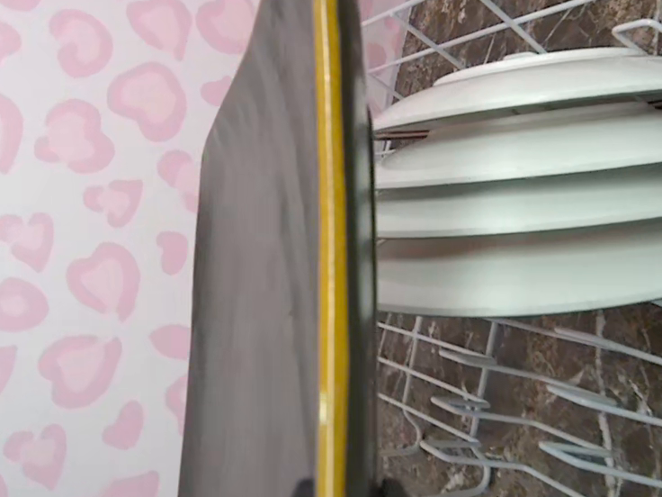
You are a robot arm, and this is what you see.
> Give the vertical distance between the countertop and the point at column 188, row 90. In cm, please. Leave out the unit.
20.7
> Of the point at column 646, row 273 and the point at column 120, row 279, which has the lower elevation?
point at column 646, row 273
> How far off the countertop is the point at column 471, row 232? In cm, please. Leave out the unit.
17.2
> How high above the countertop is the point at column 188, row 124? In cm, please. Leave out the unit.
19.8
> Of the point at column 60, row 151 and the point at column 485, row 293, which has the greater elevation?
point at column 60, row 151
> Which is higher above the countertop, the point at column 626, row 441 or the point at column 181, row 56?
point at column 181, row 56
